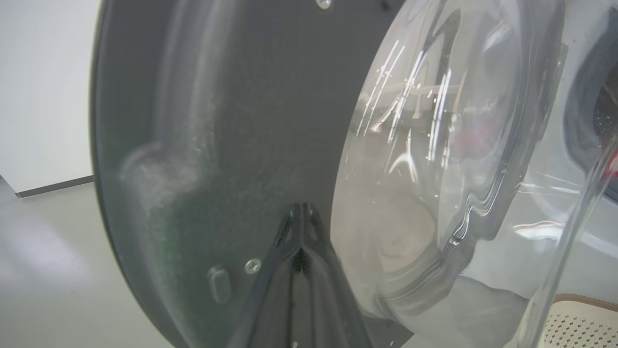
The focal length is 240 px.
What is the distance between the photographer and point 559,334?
0.382 m
